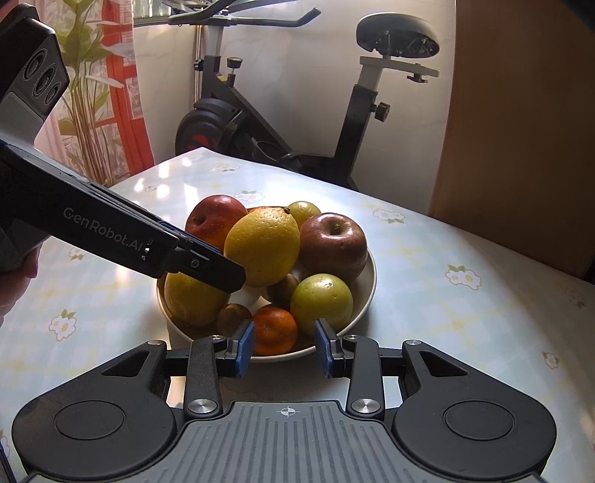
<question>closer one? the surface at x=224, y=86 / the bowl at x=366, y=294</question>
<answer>It looks like the bowl at x=366, y=294 is nearer.</answer>
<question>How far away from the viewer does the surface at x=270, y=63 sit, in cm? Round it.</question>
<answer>Somewhere near 95 centimeters.</answer>
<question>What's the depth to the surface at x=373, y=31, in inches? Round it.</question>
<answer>Maybe 16 inches.</answer>
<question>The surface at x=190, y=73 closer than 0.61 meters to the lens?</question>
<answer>No</answer>
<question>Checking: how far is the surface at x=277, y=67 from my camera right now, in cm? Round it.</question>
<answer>The surface at x=277, y=67 sits about 94 centimeters away.</answer>
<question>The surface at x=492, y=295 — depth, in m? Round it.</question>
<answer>Maybe 0.23 meters.</answer>
